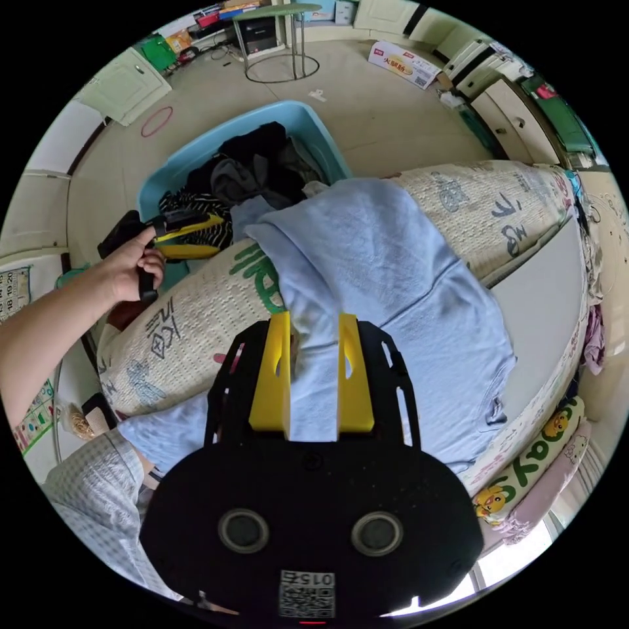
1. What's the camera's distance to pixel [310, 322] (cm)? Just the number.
19.2
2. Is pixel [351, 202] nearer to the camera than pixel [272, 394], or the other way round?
pixel [272, 394]
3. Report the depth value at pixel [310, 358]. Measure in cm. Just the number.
20.5
